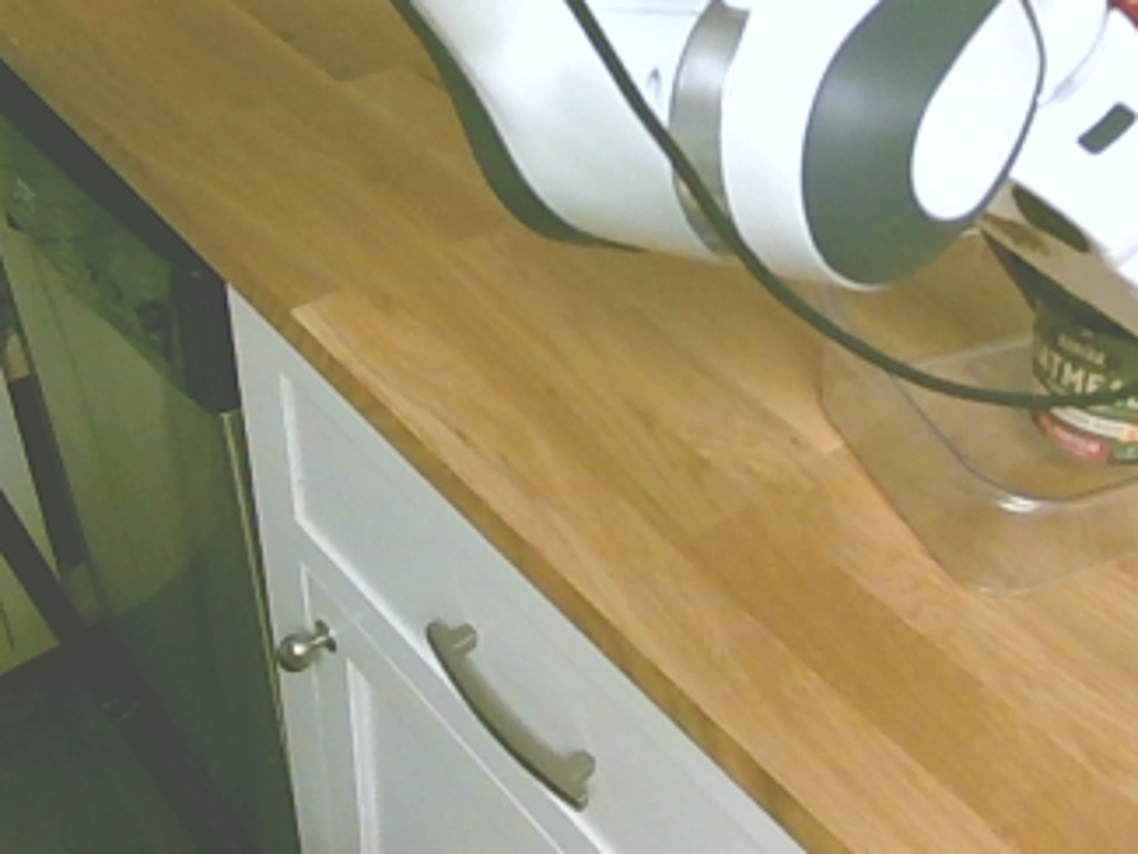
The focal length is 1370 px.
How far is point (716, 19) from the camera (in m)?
0.387
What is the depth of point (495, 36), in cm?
42.0
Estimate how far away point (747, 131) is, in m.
0.374
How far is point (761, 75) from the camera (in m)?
0.371
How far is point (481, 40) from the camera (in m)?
0.419
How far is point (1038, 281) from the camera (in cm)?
62.2
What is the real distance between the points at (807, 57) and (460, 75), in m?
0.125
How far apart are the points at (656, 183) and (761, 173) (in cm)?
4.2
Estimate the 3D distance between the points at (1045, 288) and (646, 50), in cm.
29.4
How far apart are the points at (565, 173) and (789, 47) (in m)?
0.095
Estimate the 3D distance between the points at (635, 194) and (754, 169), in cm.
5.2
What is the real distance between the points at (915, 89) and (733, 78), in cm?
5.0
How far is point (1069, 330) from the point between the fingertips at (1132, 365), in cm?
3.5
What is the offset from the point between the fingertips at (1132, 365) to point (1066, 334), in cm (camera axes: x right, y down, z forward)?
-2.5, -1.4, 2.0
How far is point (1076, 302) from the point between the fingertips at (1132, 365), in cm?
3.9
